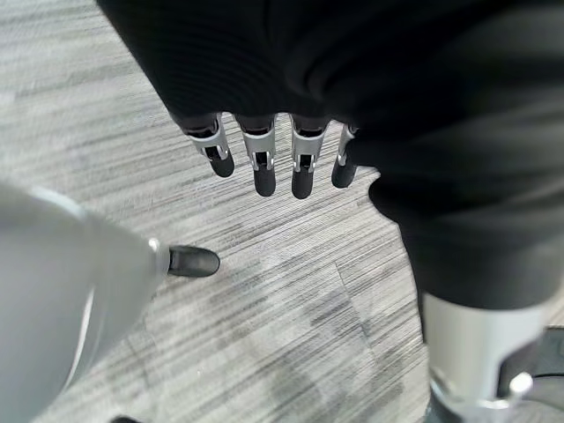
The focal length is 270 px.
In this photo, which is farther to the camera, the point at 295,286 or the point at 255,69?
the point at 295,286

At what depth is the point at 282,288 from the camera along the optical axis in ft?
2.055

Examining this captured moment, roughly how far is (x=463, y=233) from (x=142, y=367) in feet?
2.079

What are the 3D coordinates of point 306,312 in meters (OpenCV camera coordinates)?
(0.042, 0.198, 0.646)

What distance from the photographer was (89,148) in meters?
0.507

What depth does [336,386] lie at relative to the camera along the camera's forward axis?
2.206 feet

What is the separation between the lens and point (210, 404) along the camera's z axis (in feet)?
1.890

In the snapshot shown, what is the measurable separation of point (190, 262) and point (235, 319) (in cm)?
17.1

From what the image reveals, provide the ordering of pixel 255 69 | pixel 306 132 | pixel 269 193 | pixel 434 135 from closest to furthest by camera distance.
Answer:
1. pixel 434 135
2. pixel 255 69
3. pixel 306 132
4. pixel 269 193

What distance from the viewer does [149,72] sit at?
0.247ft

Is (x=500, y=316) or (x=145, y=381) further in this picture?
(x=145, y=381)

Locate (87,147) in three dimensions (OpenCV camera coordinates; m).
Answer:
(-0.367, -0.147, 0.506)

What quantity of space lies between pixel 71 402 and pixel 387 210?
679 millimetres

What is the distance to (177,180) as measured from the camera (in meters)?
0.552

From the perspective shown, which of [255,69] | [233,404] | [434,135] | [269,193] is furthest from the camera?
[233,404]

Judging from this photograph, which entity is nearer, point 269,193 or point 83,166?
point 269,193

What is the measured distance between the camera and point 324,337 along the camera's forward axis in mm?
662

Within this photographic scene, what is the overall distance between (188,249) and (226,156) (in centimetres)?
38.7

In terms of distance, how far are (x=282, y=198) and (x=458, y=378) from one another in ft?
1.850

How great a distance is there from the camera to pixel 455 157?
50 mm

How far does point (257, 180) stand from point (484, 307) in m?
0.151

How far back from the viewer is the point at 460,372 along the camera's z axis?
0.073 meters

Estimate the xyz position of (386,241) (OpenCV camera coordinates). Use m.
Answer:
(0.256, 0.037, 0.721)
